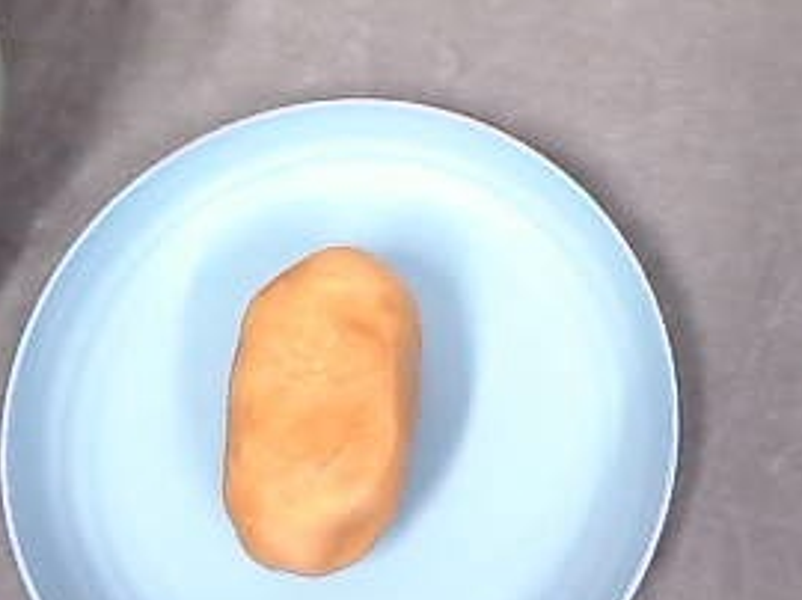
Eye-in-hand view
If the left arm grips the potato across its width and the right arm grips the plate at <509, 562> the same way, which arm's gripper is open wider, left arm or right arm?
right arm
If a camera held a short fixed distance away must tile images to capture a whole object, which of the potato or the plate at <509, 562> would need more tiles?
the plate
